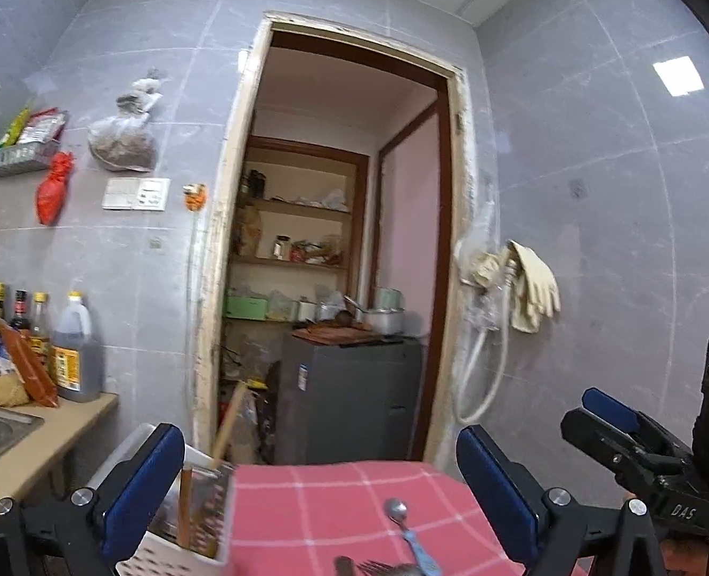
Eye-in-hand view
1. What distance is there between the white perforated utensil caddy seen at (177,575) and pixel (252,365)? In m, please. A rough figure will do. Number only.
2.0
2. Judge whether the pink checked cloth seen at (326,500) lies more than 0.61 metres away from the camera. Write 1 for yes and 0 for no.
0
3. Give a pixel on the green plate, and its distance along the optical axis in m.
Green plate not found
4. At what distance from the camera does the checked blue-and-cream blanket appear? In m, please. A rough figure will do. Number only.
No checked blue-and-cream blanket visible
